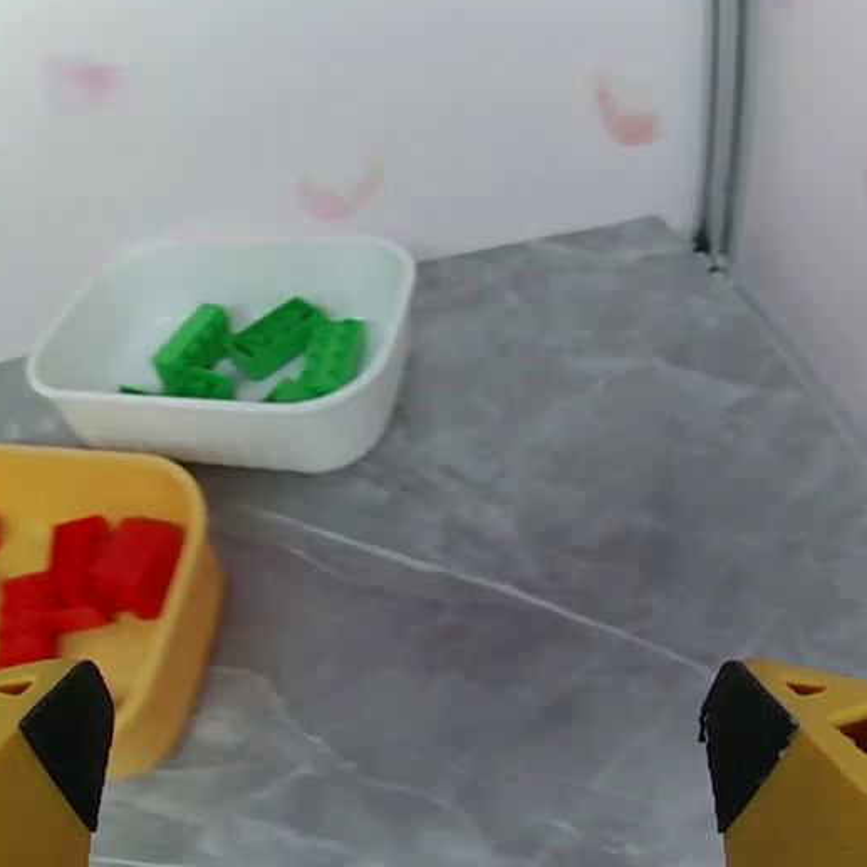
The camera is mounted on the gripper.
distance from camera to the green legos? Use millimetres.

461

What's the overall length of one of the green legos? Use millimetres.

70

